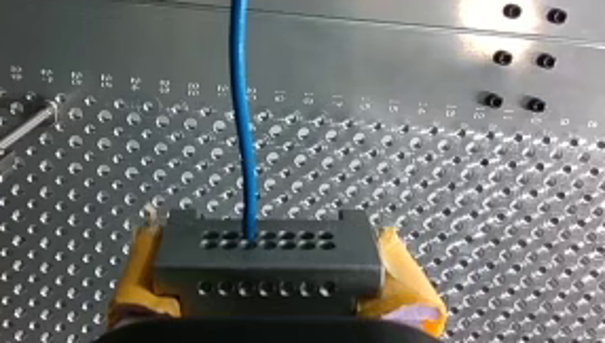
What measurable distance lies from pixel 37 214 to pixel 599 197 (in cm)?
41.0

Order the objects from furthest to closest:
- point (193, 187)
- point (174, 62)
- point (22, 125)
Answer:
point (193, 187)
point (174, 62)
point (22, 125)

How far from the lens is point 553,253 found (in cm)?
49.4

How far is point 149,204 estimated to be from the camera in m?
0.458

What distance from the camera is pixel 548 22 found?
1.434 feet

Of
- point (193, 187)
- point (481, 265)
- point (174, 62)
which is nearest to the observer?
point (174, 62)

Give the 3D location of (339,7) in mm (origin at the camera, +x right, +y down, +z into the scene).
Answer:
(24, -109, 423)

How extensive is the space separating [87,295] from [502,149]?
0.325 m

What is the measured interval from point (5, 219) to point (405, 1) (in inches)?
12.64

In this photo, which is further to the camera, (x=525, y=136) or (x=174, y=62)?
(x=525, y=136)

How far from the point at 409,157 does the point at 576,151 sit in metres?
0.118

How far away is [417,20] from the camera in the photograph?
430 mm

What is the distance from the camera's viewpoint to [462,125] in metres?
0.456

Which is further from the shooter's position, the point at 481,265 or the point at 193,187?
the point at 481,265

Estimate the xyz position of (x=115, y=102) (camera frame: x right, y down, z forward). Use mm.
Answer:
(-130, -48, 433)

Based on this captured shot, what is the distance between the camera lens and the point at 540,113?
45.8 cm

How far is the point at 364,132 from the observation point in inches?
17.81

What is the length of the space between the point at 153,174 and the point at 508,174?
25.6 cm

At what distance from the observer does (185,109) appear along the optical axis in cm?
43.7

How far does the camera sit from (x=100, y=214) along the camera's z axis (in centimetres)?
45.7

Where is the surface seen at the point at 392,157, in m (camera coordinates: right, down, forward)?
(0.064, -0.010, 0.460)

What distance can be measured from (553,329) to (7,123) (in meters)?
0.437

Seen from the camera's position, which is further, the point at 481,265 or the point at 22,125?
the point at 481,265
